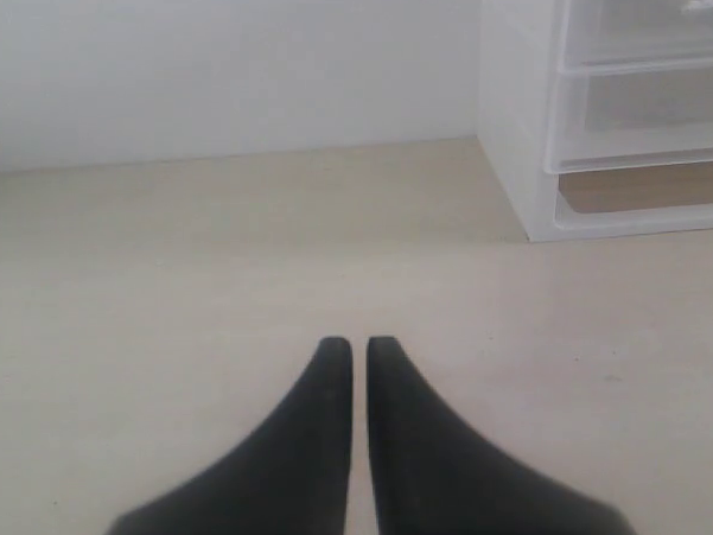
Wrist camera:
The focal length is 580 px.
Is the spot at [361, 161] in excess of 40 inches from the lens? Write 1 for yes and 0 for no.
0
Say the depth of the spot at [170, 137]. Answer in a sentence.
Seen from the camera, the spot at [170, 137] lies at a depth of 25.7 inches.
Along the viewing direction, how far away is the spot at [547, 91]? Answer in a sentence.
The image puts the spot at [547, 91] at a depth of 16.1 inches.
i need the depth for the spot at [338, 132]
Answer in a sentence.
Along the camera's viewing axis, the spot at [338, 132] is 26.0 inches out.
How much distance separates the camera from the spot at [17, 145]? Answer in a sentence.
In this image, the depth of the spot at [17, 145] is roughly 25.8 inches.
